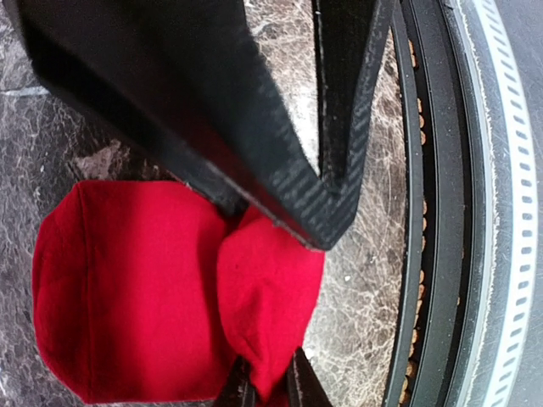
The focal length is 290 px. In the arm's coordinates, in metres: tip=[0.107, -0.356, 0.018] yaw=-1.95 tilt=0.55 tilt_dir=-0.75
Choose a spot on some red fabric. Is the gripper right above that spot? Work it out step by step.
Red fabric: at (151, 294)
Spot straight below the gripper: (270, 356)
Gap right in the picture ≈ -0.039 m
Gap up in the picture ≈ 0.023 m
Picture right, in the arm's axes = (cos(yaw), sin(yaw)) = (cos(-1.95), sin(-1.95)) = (-0.370, -0.929)
Picture up, in the arm's axes = (-sin(yaw), cos(yaw)) = (0.929, -0.370)
Move = gap right · picture right + gap up · picture up = -0.039 · (-0.370, -0.929) + 0.023 · (0.929, -0.370) = (0.036, 0.028) m
Target = tip + move = (0.107, -0.356) + (0.036, 0.028) = (0.143, -0.328) m
Distance to move = √(0.036² + 0.028²) = 0.046 m
Lined up (within 0.02 m)? 0.046 ≥ 0.02, so no
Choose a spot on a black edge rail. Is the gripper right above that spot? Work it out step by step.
Black edge rail: at (408, 88)
Spot straight below the gripper: (270, 356)
Gap right in the picture ≈ 0.073 m
Gap up in the picture ≈ 0.110 m
Picture right, in the arm's axes = (cos(yaw), sin(yaw)) = (cos(-1.95), sin(-1.95)) = (-0.370, -0.929)
Picture up, in the arm's axes = (-sin(yaw), cos(yaw)) = (0.929, -0.370)
Move = gap right · picture right + gap up · picture up = 0.073 · (-0.370, -0.929) + 0.110 · (0.929, -0.370) = (0.075, -0.109) m
Target = tip + move = (0.107, -0.356) + (0.075, -0.109) = (0.182, -0.465) m
Distance to move = √(0.075² + (-0.109)²) = 0.132 m
Lined up (within 0.02 m)? 0.132 ≥ 0.02, so no
